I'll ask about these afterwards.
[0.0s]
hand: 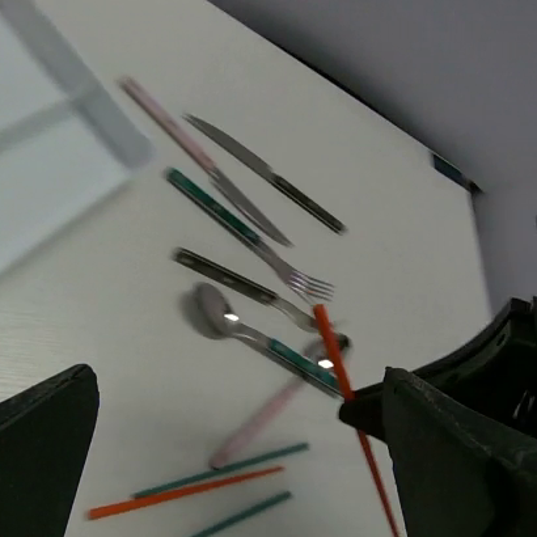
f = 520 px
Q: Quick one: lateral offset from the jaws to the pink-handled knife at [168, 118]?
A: 0.082 metres left.
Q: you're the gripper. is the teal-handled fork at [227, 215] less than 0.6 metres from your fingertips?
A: Yes.
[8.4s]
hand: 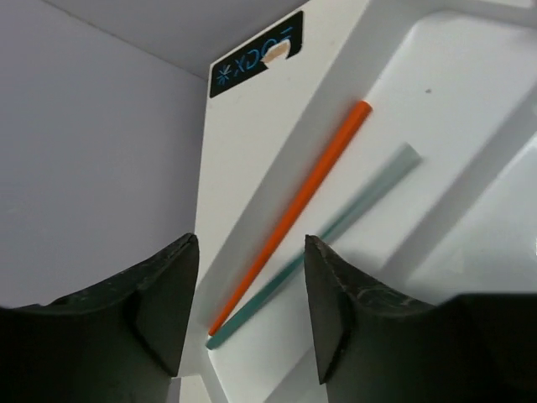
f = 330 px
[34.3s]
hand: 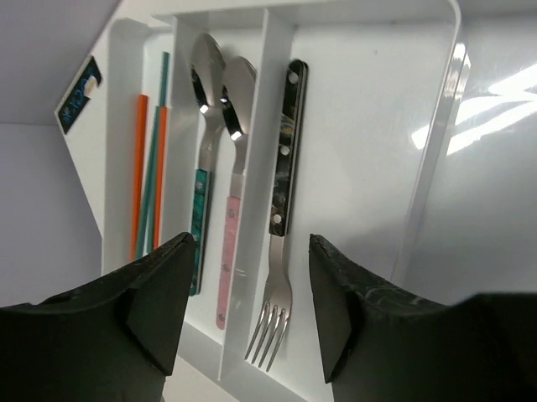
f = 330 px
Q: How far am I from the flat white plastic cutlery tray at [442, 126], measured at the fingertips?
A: 0.116 metres.
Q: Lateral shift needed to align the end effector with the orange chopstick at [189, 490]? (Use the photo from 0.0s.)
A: 0.049 metres left.
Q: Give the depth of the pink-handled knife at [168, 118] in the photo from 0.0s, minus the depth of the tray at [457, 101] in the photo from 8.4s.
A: 0.351 metres.
